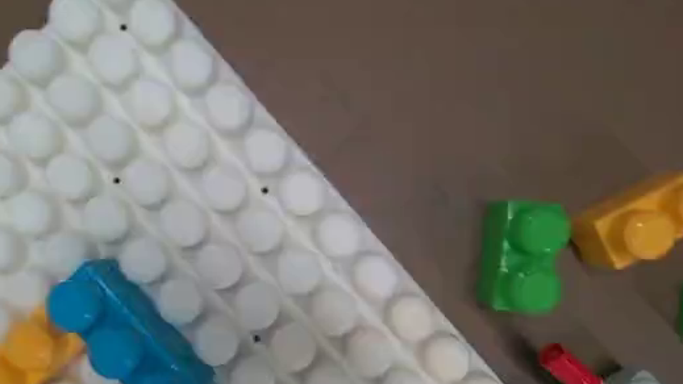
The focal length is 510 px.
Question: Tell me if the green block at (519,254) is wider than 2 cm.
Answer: Yes

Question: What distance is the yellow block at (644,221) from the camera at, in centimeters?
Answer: Approx. 26.2 cm

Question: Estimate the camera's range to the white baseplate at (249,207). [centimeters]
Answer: Approx. 29.3 cm

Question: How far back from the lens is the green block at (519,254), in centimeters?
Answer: Approx. 27.7 cm

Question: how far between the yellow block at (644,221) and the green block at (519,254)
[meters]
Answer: Approx. 0.063 m

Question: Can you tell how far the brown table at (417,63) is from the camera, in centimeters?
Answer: Approx. 31.1 cm

